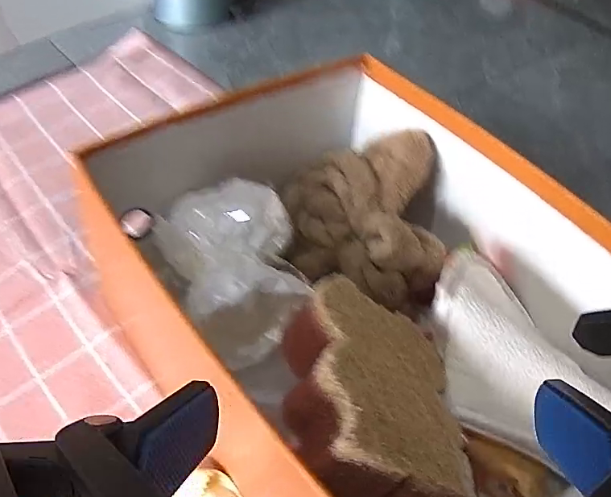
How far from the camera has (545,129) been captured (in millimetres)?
1307

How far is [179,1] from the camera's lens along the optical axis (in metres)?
1.441

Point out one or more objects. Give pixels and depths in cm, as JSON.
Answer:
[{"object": "brown scrub sponge", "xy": [381, 403], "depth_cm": 22.0}, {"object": "orange box", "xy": [180, 322], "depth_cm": 21.2}, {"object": "white folded cloth", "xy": [502, 346], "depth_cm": 26.8}, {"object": "tan knotted plush", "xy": [373, 209], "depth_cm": 33.7}]

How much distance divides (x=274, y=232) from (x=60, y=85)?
326 mm

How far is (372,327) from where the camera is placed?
0.849 ft

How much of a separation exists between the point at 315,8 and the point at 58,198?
1.426 meters

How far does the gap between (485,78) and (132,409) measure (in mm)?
1369

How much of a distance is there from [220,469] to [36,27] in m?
1.434

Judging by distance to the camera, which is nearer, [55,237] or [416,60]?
[55,237]

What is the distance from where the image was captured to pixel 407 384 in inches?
9.52

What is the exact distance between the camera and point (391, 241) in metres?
0.316

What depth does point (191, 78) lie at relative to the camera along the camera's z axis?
533 millimetres

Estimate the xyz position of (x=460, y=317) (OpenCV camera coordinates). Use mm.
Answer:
(74, 34, 282)

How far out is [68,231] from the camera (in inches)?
15.25

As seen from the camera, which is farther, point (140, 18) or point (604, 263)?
point (140, 18)

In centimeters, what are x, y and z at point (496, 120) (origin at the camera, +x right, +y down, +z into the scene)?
(43.3, -29.5, 131.2)

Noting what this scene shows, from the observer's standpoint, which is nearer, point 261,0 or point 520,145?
point 520,145

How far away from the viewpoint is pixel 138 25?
149.9cm
